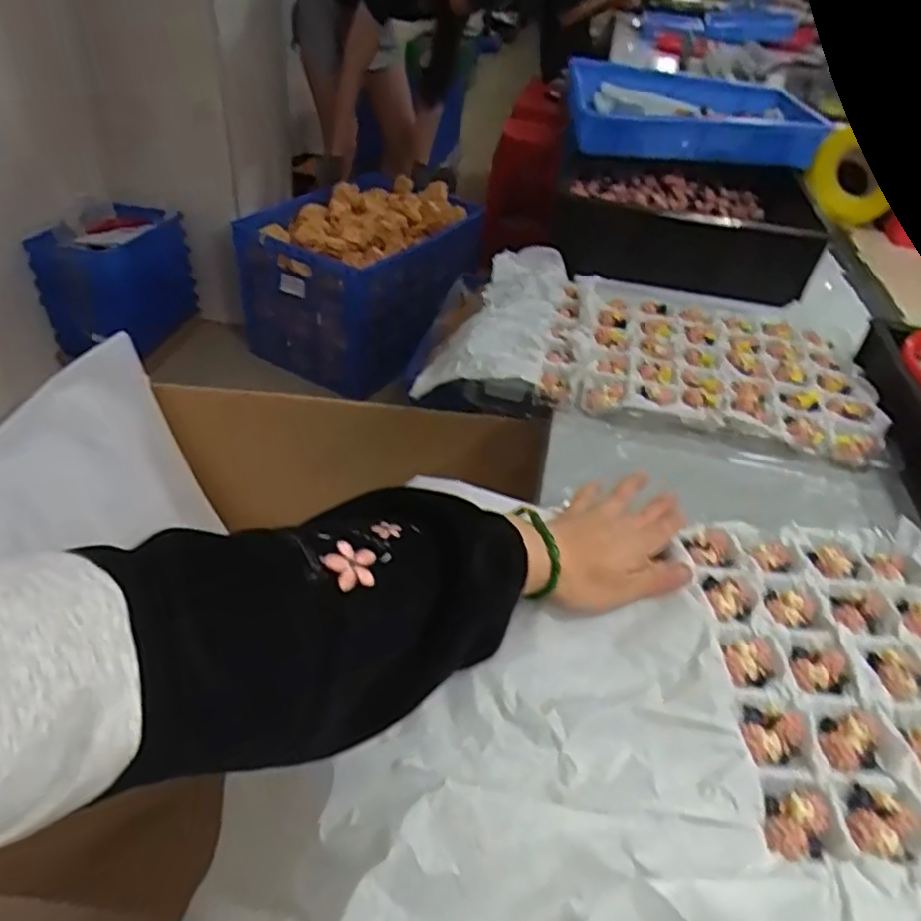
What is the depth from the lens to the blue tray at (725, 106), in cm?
106.6
